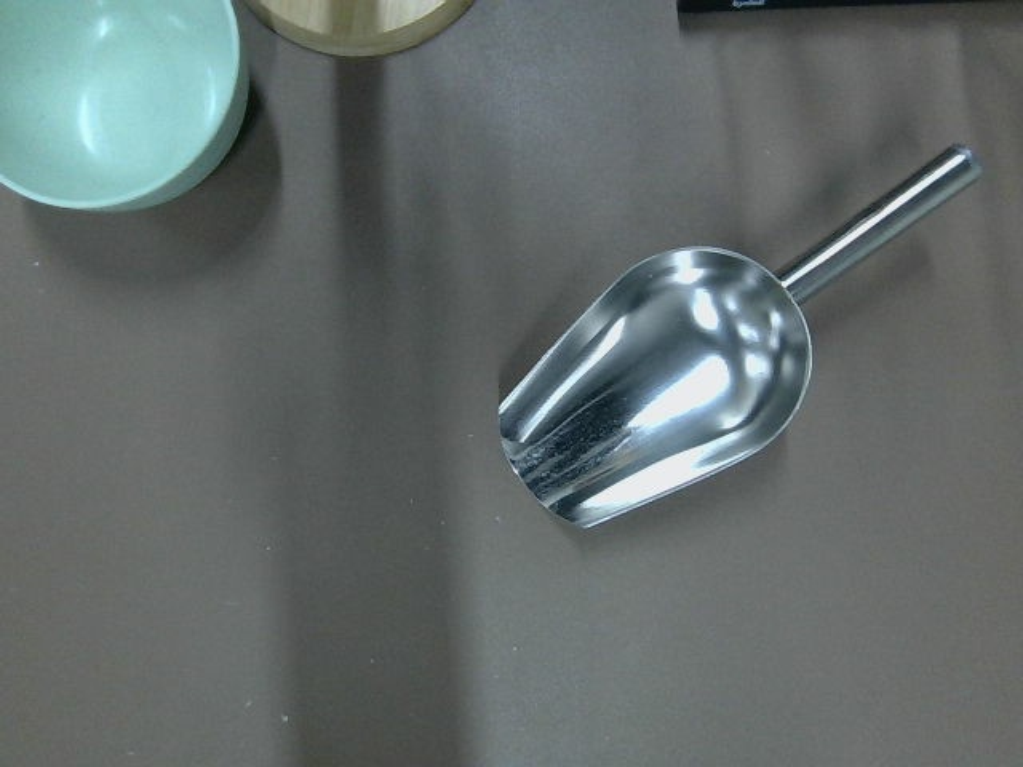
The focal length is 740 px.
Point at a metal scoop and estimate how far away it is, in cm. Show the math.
Pixel: (680, 374)
Opposite edges: (678, 249), (808, 379)
Span in pixels = sqrt((808 - 678)^2 + (379 - 249)^2) = 184 px
True span: about 7.9 cm
Depth = focal length * true span / span in pixels = 740 * 7.9 / 184 = 31.8 cm
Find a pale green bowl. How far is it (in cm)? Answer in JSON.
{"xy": [125, 91], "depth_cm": 37.2}
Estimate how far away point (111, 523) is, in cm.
36.9
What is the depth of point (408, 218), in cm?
37.0
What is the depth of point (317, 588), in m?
0.36
